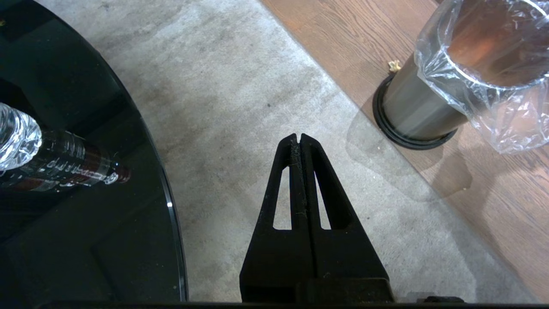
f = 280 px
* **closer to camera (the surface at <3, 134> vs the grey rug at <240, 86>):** the surface at <3, 134>
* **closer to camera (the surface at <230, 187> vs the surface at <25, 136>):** the surface at <25, 136>
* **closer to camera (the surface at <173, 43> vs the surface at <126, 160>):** the surface at <126, 160>
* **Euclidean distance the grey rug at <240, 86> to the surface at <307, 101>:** 7.9 inches
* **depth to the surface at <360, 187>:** 28.8 inches
